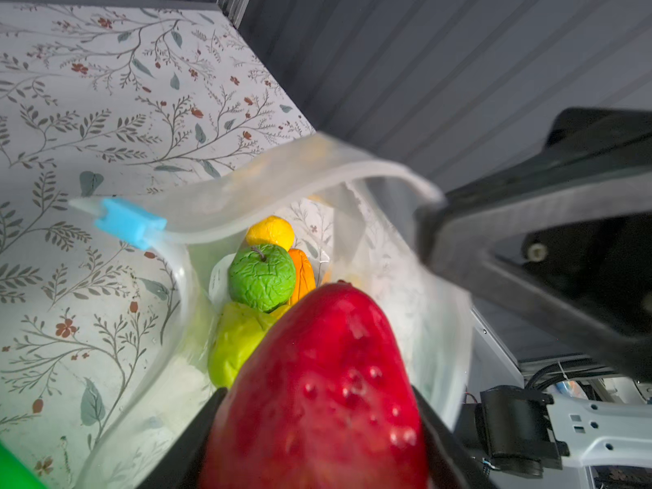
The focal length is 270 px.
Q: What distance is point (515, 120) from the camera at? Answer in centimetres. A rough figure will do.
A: Looks like 46 cm.
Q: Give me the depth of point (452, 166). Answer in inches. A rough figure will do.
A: 21 in.
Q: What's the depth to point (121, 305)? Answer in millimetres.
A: About 239 mm.
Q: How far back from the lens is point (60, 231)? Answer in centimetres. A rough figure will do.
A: Roughly 23 cm from the viewpoint.
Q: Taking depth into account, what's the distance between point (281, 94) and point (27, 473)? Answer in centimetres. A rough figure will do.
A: I'd say 55 cm.
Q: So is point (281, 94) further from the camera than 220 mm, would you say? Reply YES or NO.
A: YES
